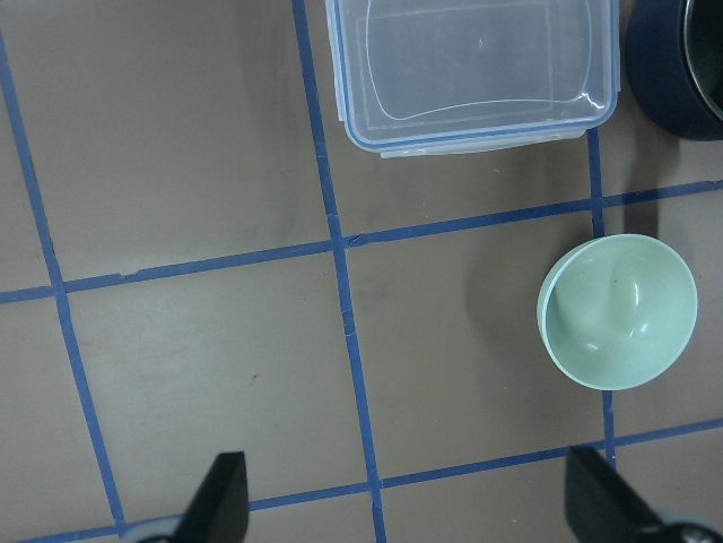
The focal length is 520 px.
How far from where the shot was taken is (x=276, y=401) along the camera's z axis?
19.16 inches

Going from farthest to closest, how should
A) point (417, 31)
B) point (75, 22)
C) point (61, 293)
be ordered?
point (61, 293) > point (75, 22) > point (417, 31)

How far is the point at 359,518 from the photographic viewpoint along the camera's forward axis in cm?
51.6

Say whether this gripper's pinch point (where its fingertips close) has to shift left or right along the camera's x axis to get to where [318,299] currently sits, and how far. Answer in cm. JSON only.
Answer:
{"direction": "left", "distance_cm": 5.3}

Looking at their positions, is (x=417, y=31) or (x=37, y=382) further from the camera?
(x=37, y=382)

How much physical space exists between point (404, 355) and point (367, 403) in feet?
0.19

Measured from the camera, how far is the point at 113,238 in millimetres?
448

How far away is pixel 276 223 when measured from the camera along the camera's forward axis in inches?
17.95

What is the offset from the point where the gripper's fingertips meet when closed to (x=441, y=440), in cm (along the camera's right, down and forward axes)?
(6.3, 10.3, 34.5)

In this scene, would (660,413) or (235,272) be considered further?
(660,413)

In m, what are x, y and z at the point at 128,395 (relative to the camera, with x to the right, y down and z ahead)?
(-0.213, 0.111, 0.475)

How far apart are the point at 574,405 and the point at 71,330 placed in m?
0.47

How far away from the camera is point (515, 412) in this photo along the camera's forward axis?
19.88 inches

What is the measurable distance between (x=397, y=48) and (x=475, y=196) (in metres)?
0.15

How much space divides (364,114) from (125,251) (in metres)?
0.24

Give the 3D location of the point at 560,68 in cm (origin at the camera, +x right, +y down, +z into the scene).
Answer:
(13.9, -14.4, 36.9)

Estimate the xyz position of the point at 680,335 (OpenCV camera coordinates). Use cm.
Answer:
(27.1, 5.3, 44.7)

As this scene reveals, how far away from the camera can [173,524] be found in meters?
0.50

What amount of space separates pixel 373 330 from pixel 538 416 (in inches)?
7.24

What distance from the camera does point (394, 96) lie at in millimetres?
366

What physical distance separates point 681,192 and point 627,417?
0.724 feet

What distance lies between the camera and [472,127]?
1.223 ft

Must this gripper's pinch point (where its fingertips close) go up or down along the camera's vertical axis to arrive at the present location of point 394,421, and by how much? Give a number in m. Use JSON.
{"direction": "down", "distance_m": 0.083}

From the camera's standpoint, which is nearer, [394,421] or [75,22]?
[75,22]

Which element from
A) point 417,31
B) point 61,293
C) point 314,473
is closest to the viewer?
point 417,31

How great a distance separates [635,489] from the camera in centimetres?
52.9

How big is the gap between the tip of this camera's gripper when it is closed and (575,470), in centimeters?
5.0
